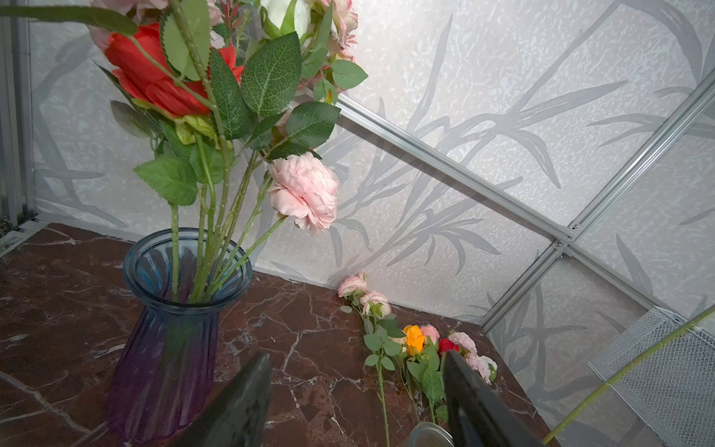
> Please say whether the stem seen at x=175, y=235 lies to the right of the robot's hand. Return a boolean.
False
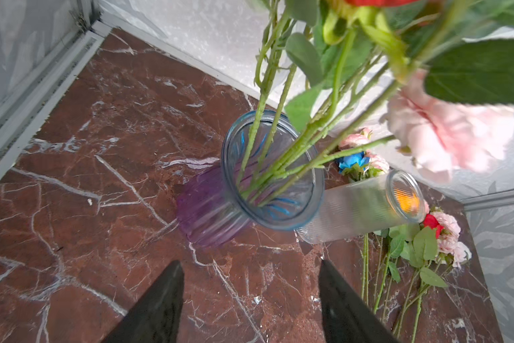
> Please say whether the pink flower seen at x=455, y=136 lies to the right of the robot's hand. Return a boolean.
True
